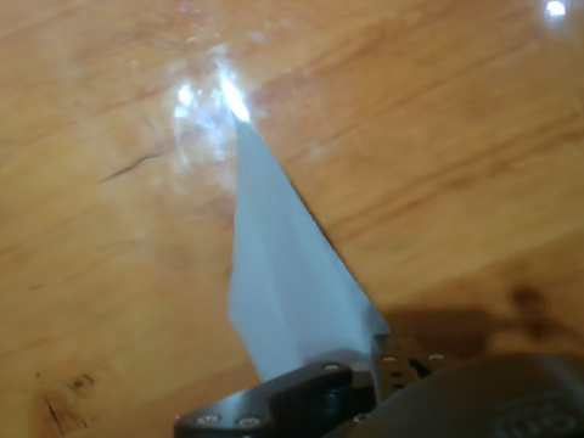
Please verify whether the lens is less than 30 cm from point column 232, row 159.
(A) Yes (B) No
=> B
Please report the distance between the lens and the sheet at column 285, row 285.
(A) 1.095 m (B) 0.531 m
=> B
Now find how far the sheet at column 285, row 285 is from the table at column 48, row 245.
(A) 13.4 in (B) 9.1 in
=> B
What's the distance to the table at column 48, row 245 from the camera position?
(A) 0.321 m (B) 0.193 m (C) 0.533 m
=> C
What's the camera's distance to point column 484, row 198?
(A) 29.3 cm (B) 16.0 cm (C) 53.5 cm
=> C
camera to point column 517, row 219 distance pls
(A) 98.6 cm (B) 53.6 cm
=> B
